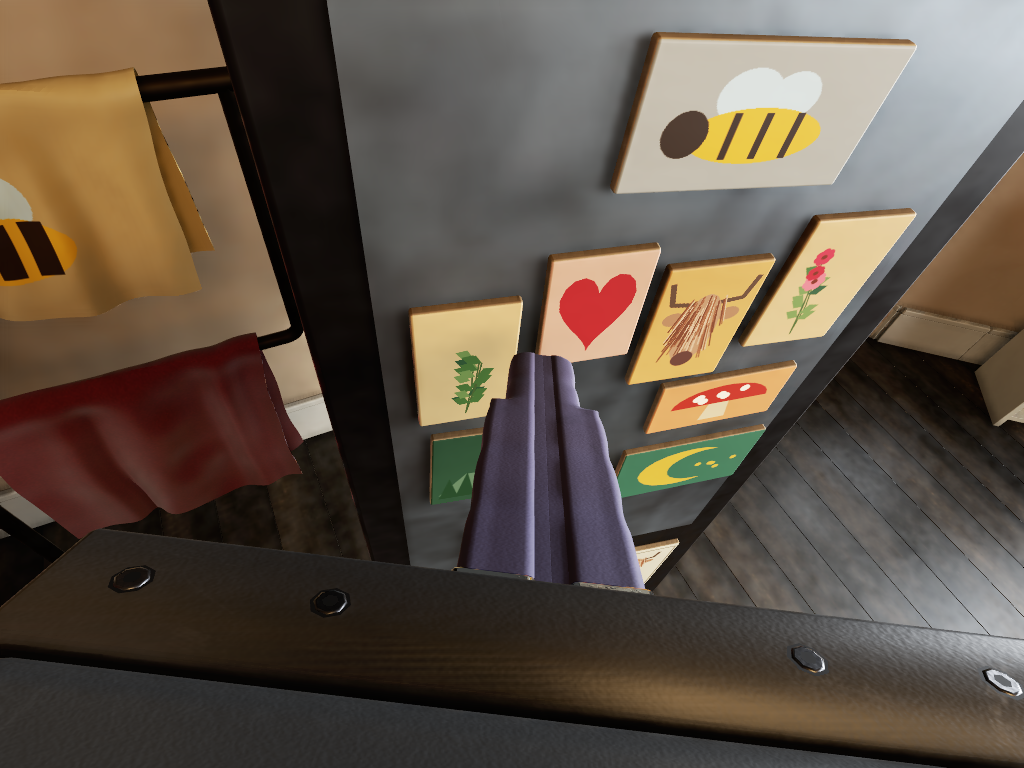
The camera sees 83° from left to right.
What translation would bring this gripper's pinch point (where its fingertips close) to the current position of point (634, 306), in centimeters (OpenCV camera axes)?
(4.8, -3.7, 6.3)

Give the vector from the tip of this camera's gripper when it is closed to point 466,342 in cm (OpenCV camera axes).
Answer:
(-3.0, -1.9, 5.5)

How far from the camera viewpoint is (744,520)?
168.2 centimetres

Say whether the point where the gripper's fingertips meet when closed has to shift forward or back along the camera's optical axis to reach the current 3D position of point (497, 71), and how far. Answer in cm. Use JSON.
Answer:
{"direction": "back", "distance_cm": 3.2}

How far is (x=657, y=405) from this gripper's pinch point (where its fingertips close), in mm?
165

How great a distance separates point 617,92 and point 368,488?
264 mm

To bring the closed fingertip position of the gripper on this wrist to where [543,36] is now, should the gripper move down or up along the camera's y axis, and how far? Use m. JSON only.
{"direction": "up", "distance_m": 0.104}

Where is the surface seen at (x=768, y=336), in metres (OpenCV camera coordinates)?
(0.143, -0.026, 0.320)

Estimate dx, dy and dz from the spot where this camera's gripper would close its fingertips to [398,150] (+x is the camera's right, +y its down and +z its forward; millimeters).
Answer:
(-47, -77, -20)

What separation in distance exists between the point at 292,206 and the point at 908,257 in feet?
0.999

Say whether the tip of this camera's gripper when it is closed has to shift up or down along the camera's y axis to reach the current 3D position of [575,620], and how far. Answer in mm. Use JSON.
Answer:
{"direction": "down", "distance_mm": 29}

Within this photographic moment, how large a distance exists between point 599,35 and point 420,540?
1.175 feet

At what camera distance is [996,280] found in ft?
6.276

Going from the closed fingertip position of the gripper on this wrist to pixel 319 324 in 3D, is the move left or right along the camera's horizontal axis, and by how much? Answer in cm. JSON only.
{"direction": "left", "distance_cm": 9.0}

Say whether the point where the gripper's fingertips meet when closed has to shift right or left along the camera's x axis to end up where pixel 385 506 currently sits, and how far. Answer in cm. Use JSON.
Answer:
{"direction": "left", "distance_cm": 9.4}

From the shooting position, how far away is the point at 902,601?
157.1 cm

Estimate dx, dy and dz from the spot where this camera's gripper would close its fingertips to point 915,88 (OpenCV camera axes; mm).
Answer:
(144, -113, 10)

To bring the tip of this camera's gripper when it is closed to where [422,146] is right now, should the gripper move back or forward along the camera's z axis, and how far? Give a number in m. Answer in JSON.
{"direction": "back", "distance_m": 0.019}

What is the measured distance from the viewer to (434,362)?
26.9 cm

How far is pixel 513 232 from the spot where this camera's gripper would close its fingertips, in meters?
0.063
